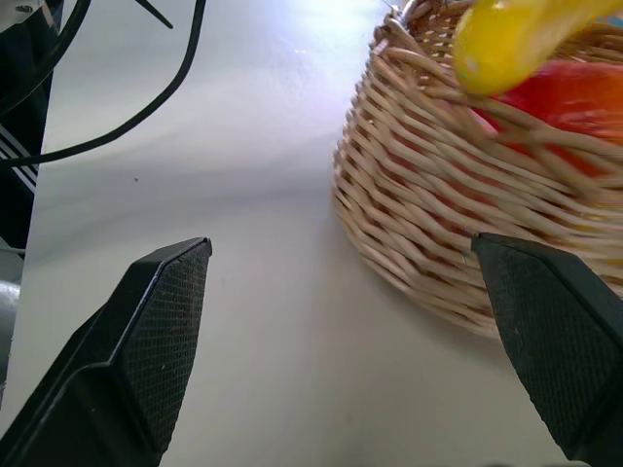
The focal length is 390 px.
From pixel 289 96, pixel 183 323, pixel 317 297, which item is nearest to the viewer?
pixel 183 323

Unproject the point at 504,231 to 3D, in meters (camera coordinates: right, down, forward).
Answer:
(0.077, -0.001, 0.148)

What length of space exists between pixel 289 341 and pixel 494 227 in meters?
0.106

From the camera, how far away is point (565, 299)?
6.7 cm

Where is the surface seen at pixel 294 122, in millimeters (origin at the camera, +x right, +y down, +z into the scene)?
(-10, -92, 317)

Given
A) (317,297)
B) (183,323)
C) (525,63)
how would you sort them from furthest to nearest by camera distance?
(317,297)
(525,63)
(183,323)

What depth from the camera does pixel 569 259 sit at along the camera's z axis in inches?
2.91

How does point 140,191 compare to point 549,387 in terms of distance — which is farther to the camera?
point 140,191

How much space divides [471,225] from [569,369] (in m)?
0.095

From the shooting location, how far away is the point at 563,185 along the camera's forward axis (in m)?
0.129

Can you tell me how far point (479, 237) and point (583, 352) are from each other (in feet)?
0.141

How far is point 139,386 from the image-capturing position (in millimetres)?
61

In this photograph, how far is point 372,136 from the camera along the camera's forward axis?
18.3 cm

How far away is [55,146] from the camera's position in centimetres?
27.0

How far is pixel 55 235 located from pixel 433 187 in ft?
0.688

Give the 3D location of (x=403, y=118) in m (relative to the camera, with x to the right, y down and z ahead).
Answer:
(0.040, -0.048, 0.159)

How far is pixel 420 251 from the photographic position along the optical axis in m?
0.180

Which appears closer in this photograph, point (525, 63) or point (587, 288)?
point (587, 288)

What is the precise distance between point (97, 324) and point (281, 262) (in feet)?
0.524

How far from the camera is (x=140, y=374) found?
2.41 inches

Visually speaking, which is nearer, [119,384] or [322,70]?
[119,384]

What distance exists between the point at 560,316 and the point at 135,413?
2.94 inches

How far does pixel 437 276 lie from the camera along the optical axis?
0.181 meters
